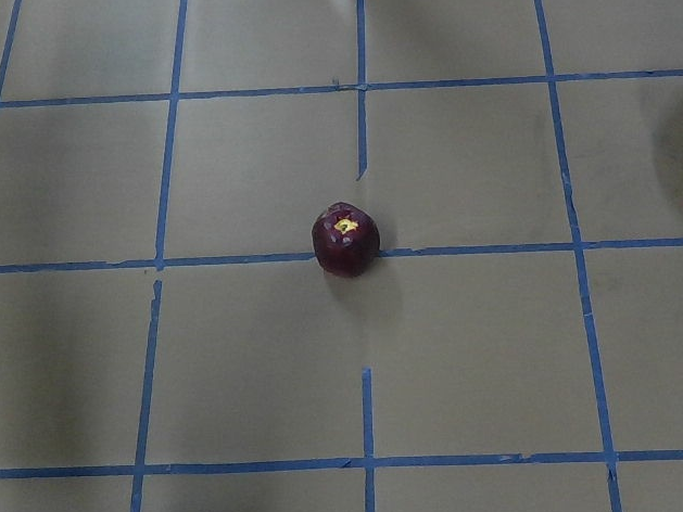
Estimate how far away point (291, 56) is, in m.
1.008
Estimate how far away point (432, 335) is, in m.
0.838
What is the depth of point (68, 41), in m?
1.041
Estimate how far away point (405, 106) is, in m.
0.963
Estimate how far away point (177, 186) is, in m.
0.941
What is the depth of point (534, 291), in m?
0.858
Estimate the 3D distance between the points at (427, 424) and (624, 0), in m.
0.637
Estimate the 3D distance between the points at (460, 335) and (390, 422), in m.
0.124
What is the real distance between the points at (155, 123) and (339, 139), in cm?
24.2
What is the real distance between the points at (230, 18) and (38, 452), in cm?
61.2
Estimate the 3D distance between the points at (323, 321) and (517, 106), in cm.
37.1
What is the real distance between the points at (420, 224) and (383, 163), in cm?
9.6
